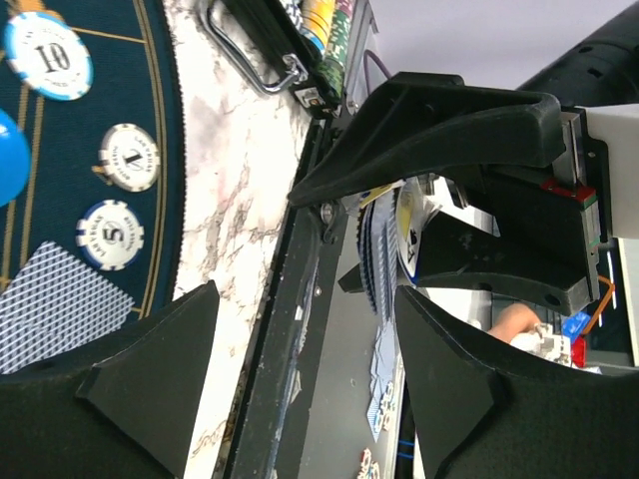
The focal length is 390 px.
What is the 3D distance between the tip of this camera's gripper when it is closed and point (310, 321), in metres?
0.318

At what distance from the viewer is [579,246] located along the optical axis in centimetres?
16.2

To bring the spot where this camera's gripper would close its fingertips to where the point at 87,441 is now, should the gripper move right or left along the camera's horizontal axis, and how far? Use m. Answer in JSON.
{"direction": "left", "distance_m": 0.034}

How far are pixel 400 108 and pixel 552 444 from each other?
6.25 inches

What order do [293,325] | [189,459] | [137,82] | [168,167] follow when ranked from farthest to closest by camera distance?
[293,325], [189,459], [168,167], [137,82]

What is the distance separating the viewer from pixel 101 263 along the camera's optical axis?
0.215 metres

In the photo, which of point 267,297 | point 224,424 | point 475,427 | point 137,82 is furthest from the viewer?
point 267,297

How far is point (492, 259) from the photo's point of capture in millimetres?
198

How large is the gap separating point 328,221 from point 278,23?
0.233m

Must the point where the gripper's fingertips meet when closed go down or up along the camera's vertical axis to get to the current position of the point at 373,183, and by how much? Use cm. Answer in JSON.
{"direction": "up", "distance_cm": 4.6}

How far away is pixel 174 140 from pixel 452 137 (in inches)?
7.62

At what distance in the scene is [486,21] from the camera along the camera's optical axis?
620mm

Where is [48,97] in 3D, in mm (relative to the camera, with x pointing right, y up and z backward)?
(-135, 73, -191)

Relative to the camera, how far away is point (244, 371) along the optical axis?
358mm

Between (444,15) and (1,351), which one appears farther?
(444,15)

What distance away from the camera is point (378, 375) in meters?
0.693

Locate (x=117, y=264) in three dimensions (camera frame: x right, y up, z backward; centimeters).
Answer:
(-11.8, -1.2, -22.4)

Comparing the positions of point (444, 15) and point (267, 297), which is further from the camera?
point (444, 15)

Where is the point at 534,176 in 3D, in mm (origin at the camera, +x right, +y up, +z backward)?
(91, 29, -167)

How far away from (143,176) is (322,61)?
24.9 cm

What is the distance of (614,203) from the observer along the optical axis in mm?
151

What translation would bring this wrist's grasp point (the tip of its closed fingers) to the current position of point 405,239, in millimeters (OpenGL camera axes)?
(51, 22, -62)

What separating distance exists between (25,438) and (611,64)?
0.236 meters

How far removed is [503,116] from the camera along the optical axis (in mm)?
129

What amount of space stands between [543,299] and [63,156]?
0.813 feet

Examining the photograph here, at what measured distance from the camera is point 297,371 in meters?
0.425

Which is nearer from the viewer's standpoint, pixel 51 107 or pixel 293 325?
pixel 51 107
